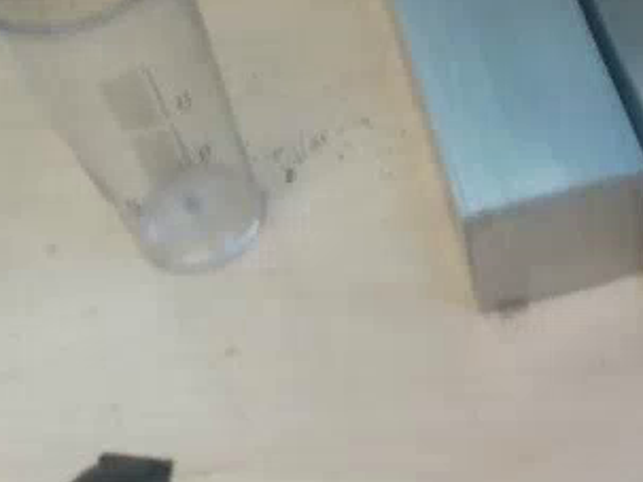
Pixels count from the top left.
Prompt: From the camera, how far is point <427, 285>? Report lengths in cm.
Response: 38.4 cm.

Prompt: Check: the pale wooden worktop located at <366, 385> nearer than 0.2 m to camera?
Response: No.

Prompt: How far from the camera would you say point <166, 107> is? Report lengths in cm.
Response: 34.0 cm.

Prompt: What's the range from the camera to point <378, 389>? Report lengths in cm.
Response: 36.7 cm.

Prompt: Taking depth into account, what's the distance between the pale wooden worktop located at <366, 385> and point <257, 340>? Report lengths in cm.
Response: 3.7 cm.

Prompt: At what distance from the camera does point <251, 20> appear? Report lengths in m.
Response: 0.462 m.

